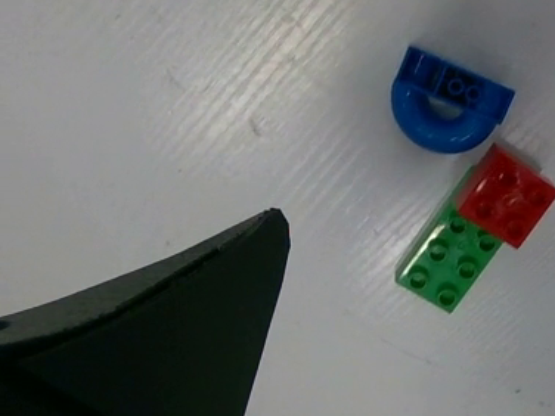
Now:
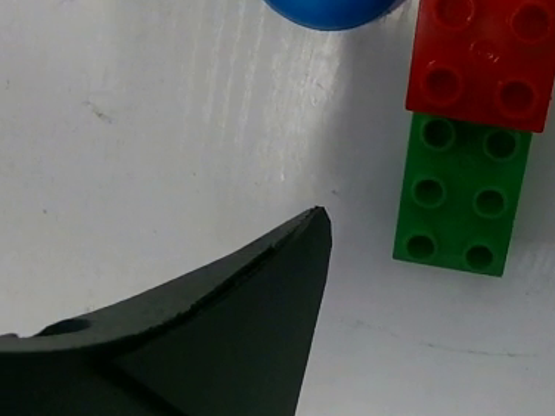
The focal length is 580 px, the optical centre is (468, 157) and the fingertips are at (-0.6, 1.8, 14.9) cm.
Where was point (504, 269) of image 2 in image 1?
[453, 310]
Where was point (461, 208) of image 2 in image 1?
[449, 268]
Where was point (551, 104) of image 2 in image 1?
[527, 238]
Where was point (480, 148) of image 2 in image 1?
[475, 241]
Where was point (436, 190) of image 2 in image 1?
[442, 254]
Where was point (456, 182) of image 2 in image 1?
[454, 253]
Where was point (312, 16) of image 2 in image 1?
[421, 139]
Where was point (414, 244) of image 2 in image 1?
[415, 278]
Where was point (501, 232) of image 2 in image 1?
[463, 289]
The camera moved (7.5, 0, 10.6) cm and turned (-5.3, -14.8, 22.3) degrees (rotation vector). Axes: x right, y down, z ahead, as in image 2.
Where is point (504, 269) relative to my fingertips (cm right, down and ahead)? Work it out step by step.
In image 1: (453, 310)
Lens distortion: small
With the camera's turn undone = (453, 310) rotated by (5.3, 14.8, -22.3) degrees = (651, 224)
Parallax in x = 651 - 504 = 147 px
Pixels from centre = 651 - 468 = 183 px
Depth = (focal length × move right - pixels from centre × move ahead) / parallax = (580 × 7.5 - 183 × 10.6) / 147 = (4350 - 1939.8) / 147 = 2410.2 / 147 = 16.4 cm
Right of the camera = (x - centre x) × depth / focal length = (504 - 468) × 16.4 / 580 = 1.0 cm
Down from the camera = (y - centre y) × depth / focal length = (269 - 157) × 16.4 / 580 = 3.2 cm
Offset = (right, down, depth) - fingertips = (1.0, 3.2, 16.4) - (-0.6, 1.8, 14.9) = (1.6, 1.4, 1.5) cm
Would the fingertips close on that exact spot? no
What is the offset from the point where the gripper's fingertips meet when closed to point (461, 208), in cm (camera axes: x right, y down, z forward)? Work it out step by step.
In image 1: (449, 268)
Lens distortion: small
With the camera's turn undone = (449, 268) rotated by (5.3, 14.8, -22.3) degrees = (631, 187)
Parallax in x = 631 - 461 = 170 px
Pixels from centre = 631 - 468 = 163 px
Depth = (focal length × move right - pixels from centre × move ahead) / parallax = (580 × 7.5 - 163 × 10.6) / 170 = (4350 - 1727.8) / 170 = 2622.2 / 170 = 15.4 cm
Right of the camera = (x - centre x) × depth / focal length = (461 - 468) × 15.4 / 580 = -0.2 cm
Down from the camera = (y - centre y) × depth / focal length = (208 - 157) × 15.4 / 580 = 1.4 cm
Offset = (right, down, depth) - fingertips = (-0.2, 1.4, 15.4) - (-0.6, 1.8, 14.9) = (0.4, -0.4, 0.5) cm
Would the fingertips close on that exact spot? maybe
